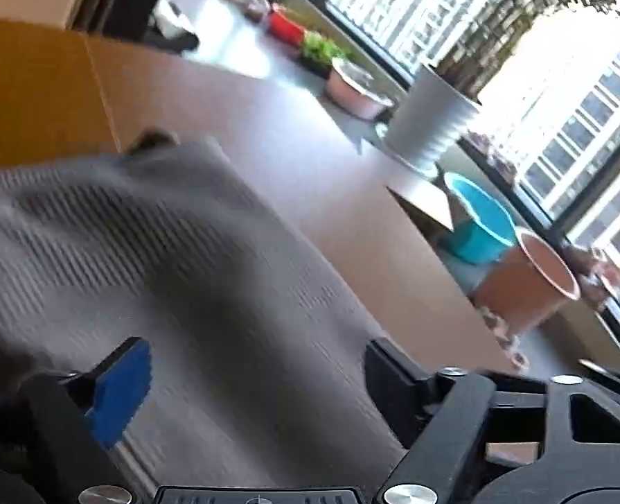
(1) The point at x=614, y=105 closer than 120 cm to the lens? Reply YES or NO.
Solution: NO
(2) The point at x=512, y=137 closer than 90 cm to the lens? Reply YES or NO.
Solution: NO
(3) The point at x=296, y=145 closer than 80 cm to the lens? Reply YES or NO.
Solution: YES
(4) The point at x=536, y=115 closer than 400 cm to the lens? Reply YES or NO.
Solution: YES
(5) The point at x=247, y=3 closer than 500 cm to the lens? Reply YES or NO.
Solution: YES
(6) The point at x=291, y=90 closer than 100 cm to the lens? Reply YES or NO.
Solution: YES
